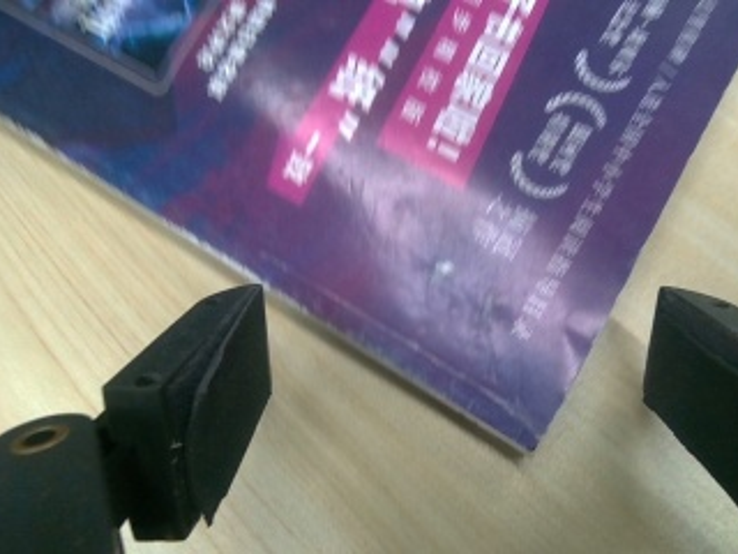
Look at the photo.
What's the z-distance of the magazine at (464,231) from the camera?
112 mm

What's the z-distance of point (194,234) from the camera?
123 mm

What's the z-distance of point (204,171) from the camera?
125 mm

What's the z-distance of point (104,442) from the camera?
64 mm

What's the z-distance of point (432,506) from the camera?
103 mm

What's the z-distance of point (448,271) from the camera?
111 mm

